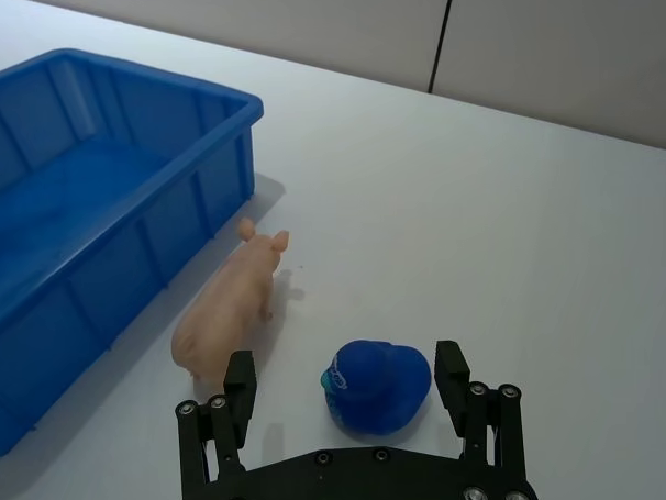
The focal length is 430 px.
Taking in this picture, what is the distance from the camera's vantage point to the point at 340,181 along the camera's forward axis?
0.345 meters

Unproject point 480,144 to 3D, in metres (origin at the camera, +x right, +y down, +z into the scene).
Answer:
(0.136, -0.097, 0.398)

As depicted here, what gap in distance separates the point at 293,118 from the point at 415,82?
152mm

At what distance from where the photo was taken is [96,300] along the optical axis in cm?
20.6

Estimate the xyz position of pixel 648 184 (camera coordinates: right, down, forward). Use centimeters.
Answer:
(27.0, -5.6, 36.6)

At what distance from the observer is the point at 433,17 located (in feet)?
1.389

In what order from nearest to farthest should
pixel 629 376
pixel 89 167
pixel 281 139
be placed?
pixel 629 376 → pixel 89 167 → pixel 281 139

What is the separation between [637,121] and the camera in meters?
0.409

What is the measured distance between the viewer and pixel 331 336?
0.794 feet

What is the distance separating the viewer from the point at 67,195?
0.310 m

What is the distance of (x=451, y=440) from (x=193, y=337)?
0.128 meters

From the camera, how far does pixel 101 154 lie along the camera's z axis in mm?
346

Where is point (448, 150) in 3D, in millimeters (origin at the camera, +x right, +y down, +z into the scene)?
(104, -90, 388)

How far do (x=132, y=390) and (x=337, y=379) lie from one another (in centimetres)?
10.7

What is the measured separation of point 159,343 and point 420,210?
7.91 inches

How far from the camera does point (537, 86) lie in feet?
1.399

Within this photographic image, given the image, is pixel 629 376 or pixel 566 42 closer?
pixel 629 376

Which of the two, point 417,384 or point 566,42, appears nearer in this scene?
point 417,384

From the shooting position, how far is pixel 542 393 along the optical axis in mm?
223

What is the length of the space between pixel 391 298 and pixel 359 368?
0.087 meters

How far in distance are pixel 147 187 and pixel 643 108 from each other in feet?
1.434

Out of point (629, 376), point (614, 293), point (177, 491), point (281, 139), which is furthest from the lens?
point (281, 139)

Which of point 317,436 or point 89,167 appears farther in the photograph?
point 89,167
